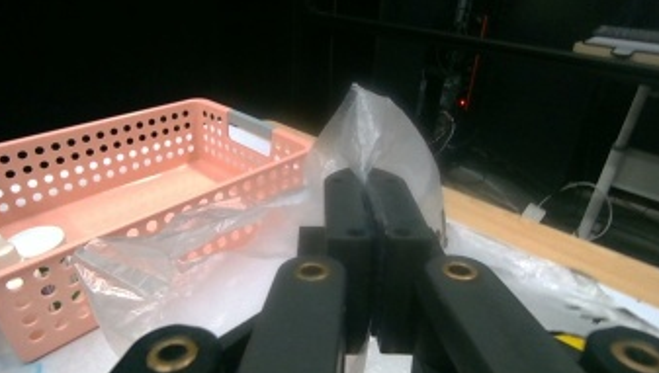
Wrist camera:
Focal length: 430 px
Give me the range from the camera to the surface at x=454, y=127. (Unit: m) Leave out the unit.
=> 1.98
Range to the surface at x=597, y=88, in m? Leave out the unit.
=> 1.49
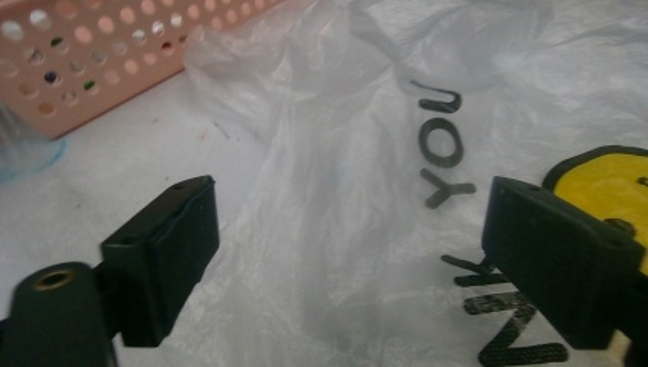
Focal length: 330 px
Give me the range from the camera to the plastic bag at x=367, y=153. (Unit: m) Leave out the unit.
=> 0.19
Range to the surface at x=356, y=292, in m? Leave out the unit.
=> 0.14
